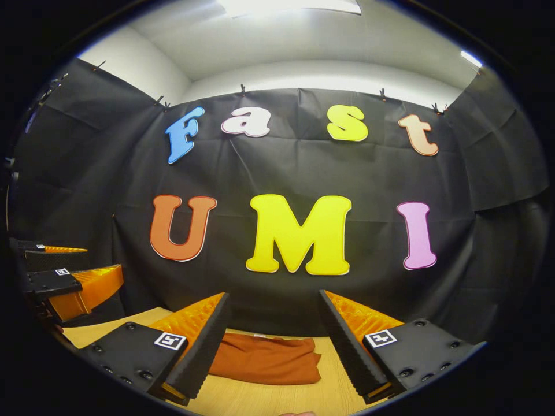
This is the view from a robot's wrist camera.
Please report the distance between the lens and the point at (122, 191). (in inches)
25.7 inches.

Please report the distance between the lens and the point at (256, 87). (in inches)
33.3 inches.

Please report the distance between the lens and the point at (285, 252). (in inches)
24.1 inches.

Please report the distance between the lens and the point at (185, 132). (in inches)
30.0 inches.

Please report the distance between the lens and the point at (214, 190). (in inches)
27.6 inches.

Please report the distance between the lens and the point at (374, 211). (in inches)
24.6 inches.

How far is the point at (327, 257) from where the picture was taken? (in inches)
23.3 inches.

